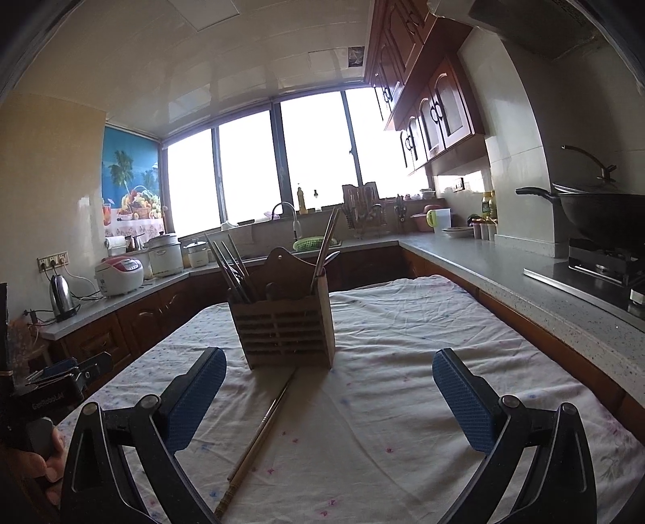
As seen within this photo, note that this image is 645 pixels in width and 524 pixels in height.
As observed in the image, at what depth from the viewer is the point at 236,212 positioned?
6.727ft

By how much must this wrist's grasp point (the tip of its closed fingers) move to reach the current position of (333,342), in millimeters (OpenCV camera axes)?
(8, 65, 246)

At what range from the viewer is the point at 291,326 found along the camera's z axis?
326 mm

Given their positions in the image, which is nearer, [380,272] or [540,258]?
[540,258]

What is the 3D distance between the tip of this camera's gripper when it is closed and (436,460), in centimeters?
16.0

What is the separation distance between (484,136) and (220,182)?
2030mm

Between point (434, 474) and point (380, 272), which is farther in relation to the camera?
point (380, 272)

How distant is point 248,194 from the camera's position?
79.21 inches

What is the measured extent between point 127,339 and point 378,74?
231.4 cm

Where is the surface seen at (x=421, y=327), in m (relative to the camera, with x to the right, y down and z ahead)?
(0.163, 0.089, 0.403)

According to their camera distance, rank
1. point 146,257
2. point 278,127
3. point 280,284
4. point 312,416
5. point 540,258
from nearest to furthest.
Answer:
point 312,416 → point 280,284 → point 540,258 → point 146,257 → point 278,127

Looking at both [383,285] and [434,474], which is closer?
[434,474]

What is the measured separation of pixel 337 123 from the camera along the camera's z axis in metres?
1.85

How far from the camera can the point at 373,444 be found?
19.6 cm

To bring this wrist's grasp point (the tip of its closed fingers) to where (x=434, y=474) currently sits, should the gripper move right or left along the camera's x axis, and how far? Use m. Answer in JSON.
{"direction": "right", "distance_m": 0.089}

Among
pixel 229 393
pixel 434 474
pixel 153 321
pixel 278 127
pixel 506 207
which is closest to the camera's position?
pixel 434 474

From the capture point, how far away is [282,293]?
35.0 cm

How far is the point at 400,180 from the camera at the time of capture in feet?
6.36

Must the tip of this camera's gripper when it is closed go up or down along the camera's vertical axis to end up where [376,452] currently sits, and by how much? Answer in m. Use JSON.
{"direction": "down", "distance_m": 0.127}

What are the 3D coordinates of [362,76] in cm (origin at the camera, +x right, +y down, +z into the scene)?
(29.9, -171.2, 160.1)

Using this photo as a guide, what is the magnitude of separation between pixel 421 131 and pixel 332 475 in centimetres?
164.1

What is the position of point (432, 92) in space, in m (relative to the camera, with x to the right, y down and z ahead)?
(0.545, -0.957, 0.944)

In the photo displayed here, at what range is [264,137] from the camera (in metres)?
1.89

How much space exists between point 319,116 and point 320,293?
2070mm

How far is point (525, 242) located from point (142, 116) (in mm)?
2563

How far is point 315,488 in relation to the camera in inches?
6.01

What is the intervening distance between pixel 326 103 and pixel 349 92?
9.33 inches
